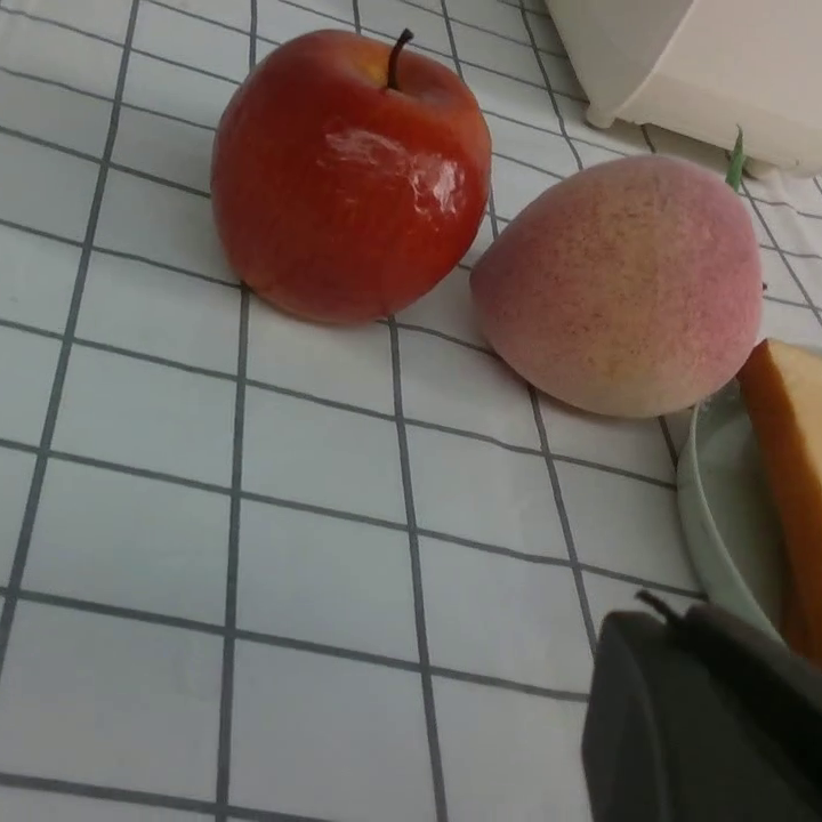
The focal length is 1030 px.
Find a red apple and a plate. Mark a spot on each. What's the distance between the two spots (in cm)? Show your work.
Red apple: at (353, 144), depth: about 24.6 cm
Plate: at (728, 512), depth: about 29.2 cm
Offset in the image plane: about 14.3 cm
Depth offset = 29.2 - 24.6 = 4.6 cm
Total distance = sqrt(offset in the image plane^2 + depth offset^2) = sqrt(14.3^2 + 4.6^2) = 15.0 cm
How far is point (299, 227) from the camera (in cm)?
25.8
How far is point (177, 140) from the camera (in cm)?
33.2
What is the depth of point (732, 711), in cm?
9.4
